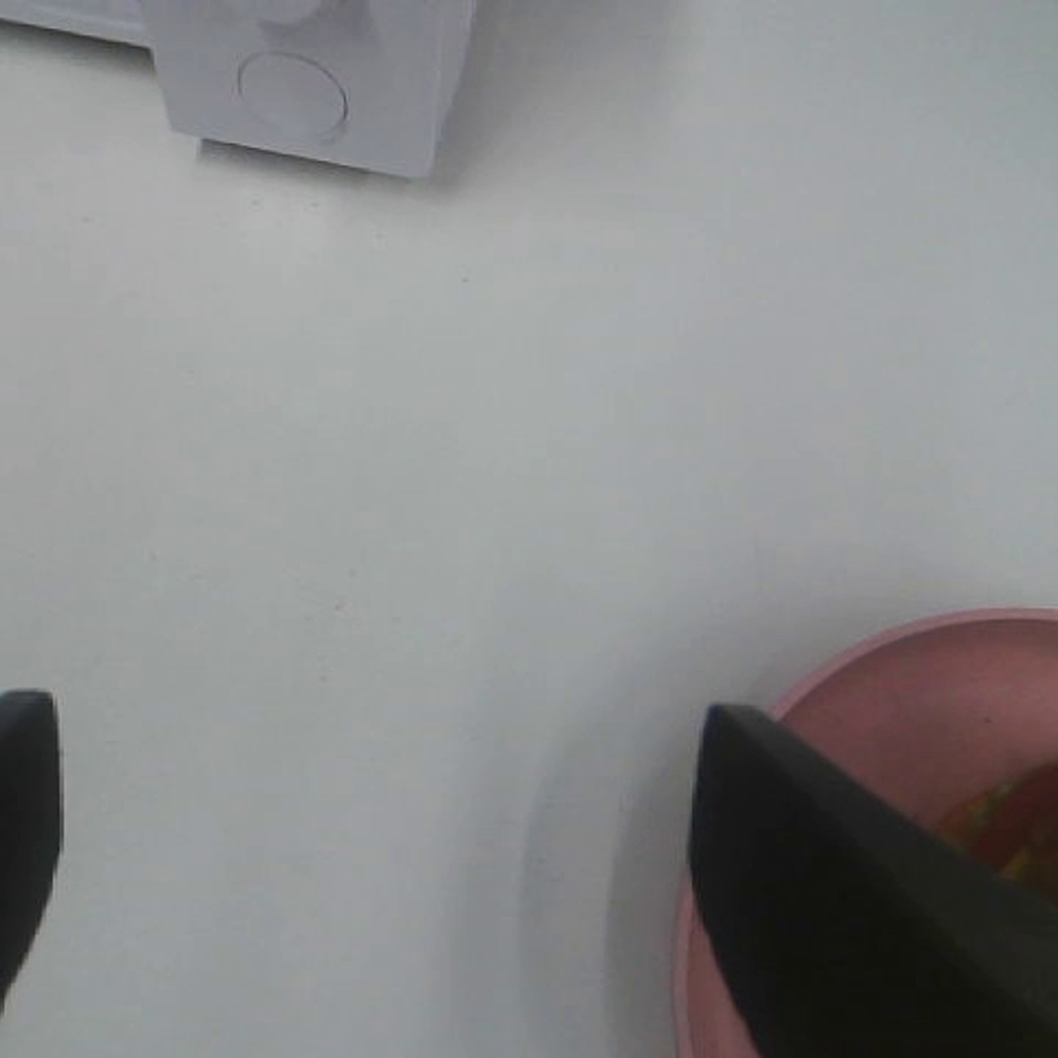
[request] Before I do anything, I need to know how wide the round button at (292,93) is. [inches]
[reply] About 1.4 inches, judging by the image.
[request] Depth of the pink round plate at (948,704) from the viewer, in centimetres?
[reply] Somewhere near 30.6 centimetres.
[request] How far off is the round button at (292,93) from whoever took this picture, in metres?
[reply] Looks like 0.350 metres.
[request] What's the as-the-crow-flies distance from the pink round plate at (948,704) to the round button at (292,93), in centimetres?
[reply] That's roughly 26.4 centimetres.
